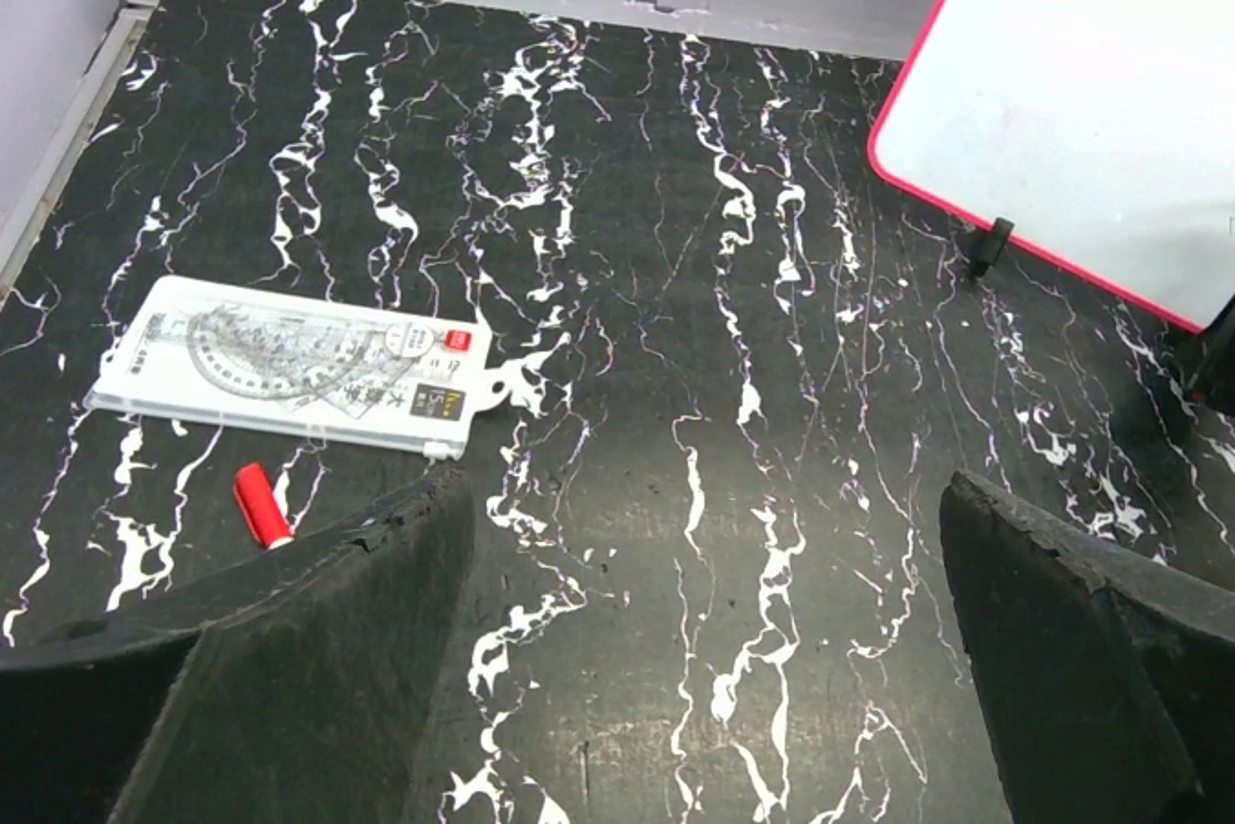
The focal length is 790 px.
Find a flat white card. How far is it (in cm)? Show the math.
Position in the image: (295, 365)
Endpoints: (119, 340), (505, 396)
Apparent size = sqrt((505 - 119)^2 + (396 - 340)^2) = 390 px
Real size: about 19.1 cm
Depth = focal length * real size / apparent size = 790 * 19.1 / 390 = 38.7 cm
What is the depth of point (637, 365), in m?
0.450
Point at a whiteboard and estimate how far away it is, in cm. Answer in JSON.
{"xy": [1201, 110], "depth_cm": 48.6}
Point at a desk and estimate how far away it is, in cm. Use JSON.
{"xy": [725, 332], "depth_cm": 47.5}
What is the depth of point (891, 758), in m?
0.359
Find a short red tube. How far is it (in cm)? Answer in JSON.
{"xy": [262, 506], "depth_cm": 35.5}
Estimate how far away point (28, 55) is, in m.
0.466
